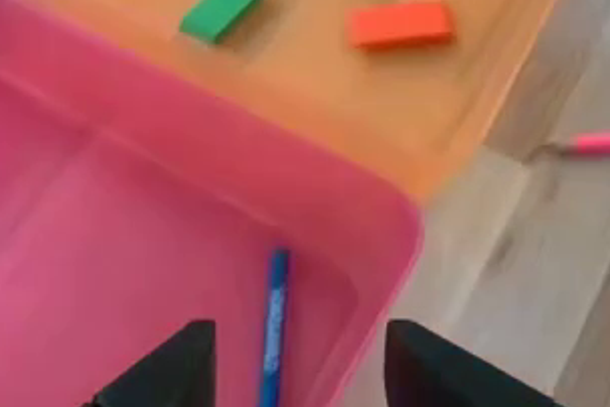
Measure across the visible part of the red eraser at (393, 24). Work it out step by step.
Actual size ≈ 4.7 cm
Opposite edges: (348, 28), (451, 20)
Size in pixels = √((451 − 348)² + (28 − 20)²) = 103 px
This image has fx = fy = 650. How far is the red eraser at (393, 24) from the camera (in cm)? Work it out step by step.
Depth = focal length × actual size ÷ size in pixels = 650 × 4.7 ÷ 103 = 29.7 cm
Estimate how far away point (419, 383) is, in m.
0.089
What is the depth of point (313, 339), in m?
0.259
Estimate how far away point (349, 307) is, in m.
0.263
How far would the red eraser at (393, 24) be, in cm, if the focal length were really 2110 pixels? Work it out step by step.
Depth = focal length × actual size ÷ size in pixels = 2110 × 4.7 ÷ 103 = 96.3 cm
